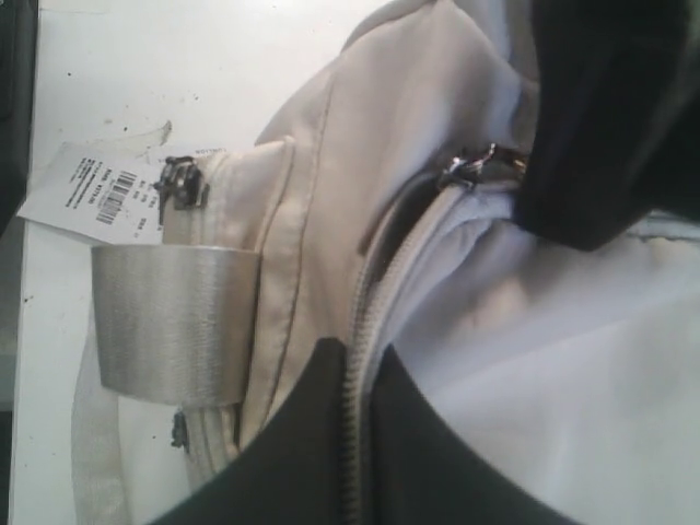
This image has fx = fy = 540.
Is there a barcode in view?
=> Yes, there is a barcode on the white paper tag at the left.
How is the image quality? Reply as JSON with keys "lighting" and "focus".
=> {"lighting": "bright", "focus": "slightly soft"}
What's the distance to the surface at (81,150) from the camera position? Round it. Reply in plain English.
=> Looking through the camera, the surface at (81,150) is about 29 cm away.
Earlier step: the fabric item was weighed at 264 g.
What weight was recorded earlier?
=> The recorded weight was 264 g.
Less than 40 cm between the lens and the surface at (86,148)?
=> Yes
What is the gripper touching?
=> The gripper appears to be touching the pale fabric item along its zipper.
